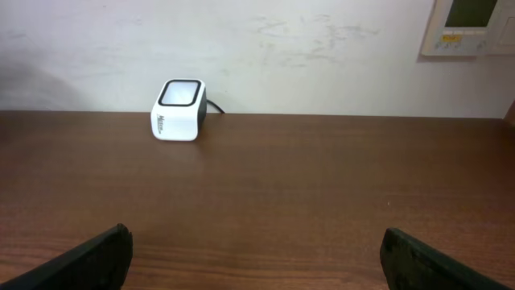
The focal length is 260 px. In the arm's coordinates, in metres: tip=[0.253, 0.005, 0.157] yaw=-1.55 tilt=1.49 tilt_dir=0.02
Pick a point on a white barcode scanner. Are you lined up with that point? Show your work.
White barcode scanner: at (179, 109)
Where the gripper would land if lowered vertically: below the image
Error right in the image ≈ -0.142 m
Error up in the image ≈ 0.392 m
Image right, in the arm's axes = (cos(yaw), sin(yaw)) = (cos(-1.55), sin(-1.55)) = (0.021, -1.000)
Image up, in the arm's axes = (-sin(yaw), cos(yaw)) = (1.000, 0.021)
Move = error right · image right + error up · image up = -0.142 · (0.021, -1.000) + 0.392 · (1.000, 0.021) = (0.389, 0.150) m
Target = tip + move = (0.253, 0.005) + (0.389, 0.150) = (0.642, 0.155) m
Length of the move = √(0.389² + 0.150²) = 0.417 m
Lined up (within 0.02 m)? 0.417 ≥ 0.02, so no
